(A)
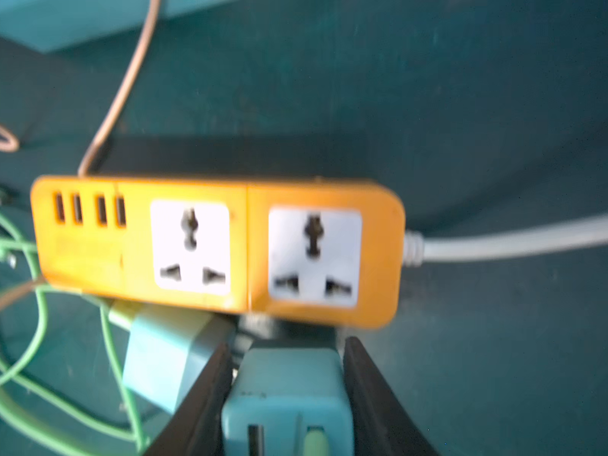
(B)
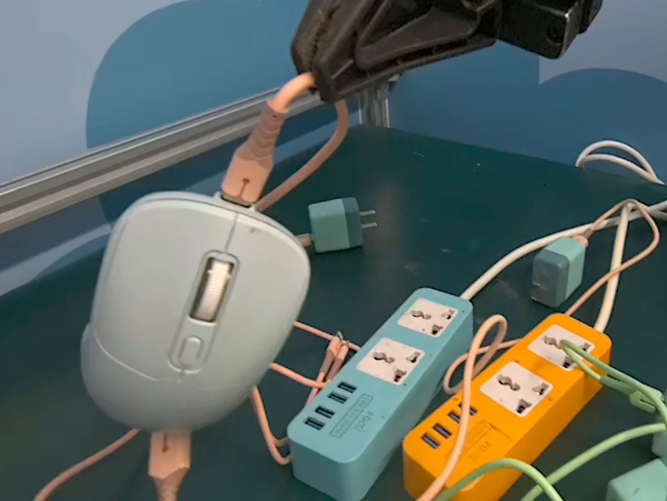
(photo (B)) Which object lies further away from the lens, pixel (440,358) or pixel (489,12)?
pixel (440,358)

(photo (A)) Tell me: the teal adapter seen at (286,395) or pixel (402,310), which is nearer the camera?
teal adapter seen at (286,395)

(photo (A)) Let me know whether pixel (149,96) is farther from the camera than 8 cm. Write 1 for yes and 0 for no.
1

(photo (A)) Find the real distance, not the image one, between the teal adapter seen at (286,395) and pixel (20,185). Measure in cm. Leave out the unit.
19.0

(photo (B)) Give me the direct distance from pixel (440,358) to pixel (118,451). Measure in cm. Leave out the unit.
19.4

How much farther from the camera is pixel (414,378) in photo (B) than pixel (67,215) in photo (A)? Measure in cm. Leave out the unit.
23.0

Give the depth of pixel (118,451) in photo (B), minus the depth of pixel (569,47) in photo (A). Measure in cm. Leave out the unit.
26.2

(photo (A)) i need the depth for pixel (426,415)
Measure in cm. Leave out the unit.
14.2

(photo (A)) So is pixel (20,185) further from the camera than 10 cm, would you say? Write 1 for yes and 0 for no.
1

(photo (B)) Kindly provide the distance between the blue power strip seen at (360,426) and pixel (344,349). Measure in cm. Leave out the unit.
10.0

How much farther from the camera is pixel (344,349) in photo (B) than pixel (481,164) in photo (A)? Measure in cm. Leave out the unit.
29.3

